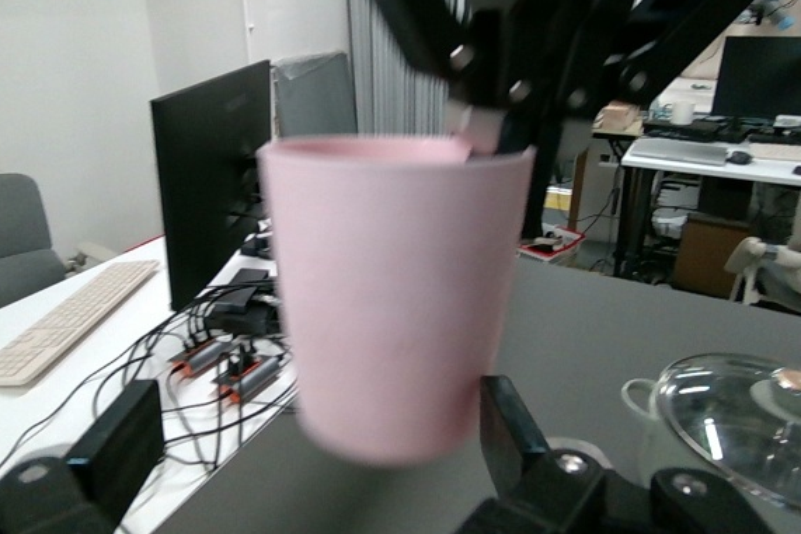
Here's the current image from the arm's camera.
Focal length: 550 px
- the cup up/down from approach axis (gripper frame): up by 4.6 cm
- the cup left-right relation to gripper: right
